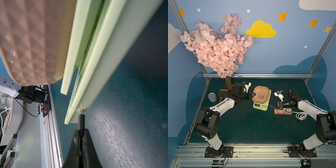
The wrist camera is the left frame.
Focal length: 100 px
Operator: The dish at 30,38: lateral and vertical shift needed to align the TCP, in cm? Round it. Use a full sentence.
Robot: In the wrist camera view, aligning the jaws with the dish at 30,38 takes a move of 3 cm left and 8 cm up.
